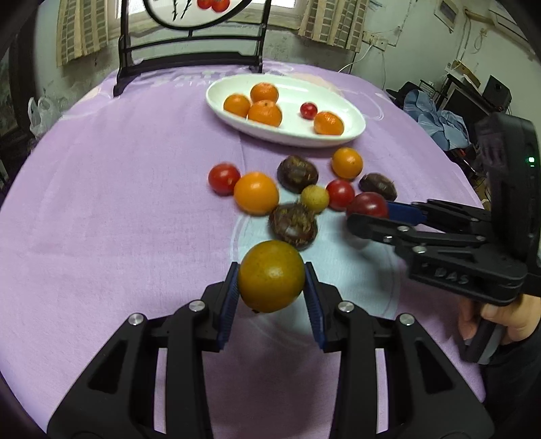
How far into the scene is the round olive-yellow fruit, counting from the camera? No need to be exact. 4 inches
